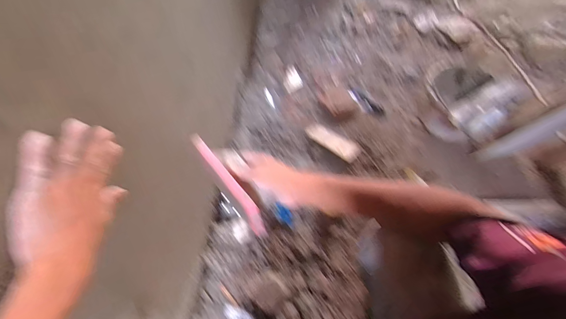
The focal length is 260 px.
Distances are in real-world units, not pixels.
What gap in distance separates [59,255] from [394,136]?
3.194 feet

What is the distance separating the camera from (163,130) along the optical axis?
61.2 cm

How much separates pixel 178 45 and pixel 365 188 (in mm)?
524

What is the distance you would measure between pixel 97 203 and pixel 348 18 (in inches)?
55.94

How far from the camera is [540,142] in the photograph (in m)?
1.006

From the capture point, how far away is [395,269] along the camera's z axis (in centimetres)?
38.6

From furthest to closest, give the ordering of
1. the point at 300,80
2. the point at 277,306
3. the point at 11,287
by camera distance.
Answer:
the point at 300,80 > the point at 277,306 > the point at 11,287

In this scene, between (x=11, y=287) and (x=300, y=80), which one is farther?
(x=300, y=80)

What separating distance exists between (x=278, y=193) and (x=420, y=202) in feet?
0.655

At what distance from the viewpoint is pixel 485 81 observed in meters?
0.888

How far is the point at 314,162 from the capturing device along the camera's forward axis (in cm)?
93.5

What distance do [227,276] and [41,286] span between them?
594mm

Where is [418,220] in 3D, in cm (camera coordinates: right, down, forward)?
(18.5, 8.3, 36.1)

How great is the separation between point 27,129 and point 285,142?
0.771m

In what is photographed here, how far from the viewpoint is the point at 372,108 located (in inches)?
40.28

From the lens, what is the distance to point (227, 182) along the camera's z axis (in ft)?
1.265

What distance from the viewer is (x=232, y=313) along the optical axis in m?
0.720

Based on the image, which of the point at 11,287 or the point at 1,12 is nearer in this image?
the point at 11,287

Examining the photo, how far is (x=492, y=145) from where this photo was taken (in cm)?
89.8

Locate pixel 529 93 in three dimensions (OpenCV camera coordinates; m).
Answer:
(1.002, -0.266, 1.063)

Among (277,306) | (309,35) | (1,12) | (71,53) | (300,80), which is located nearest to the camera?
(1,12)

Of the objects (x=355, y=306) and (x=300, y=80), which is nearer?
(x=355, y=306)

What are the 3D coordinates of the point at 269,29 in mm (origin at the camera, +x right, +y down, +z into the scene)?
(-66, -654, 1314)
